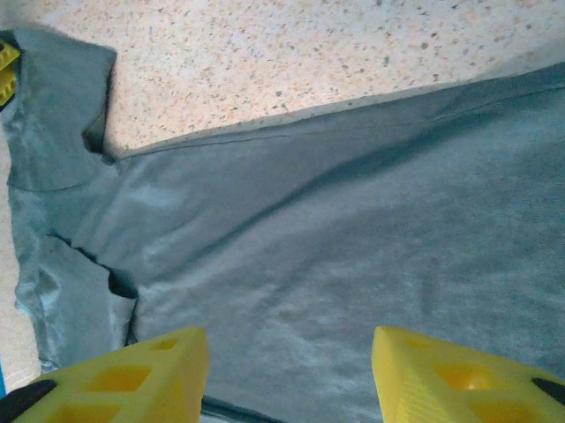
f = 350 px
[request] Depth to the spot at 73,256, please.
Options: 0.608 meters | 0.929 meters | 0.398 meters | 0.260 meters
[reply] 0.398 meters
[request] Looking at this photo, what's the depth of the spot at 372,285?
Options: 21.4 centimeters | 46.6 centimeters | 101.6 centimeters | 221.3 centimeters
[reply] 21.4 centimeters
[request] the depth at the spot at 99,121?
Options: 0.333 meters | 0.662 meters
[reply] 0.333 meters
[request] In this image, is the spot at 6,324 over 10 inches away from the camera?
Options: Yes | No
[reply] Yes
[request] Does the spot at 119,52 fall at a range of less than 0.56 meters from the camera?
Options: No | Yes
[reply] Yes
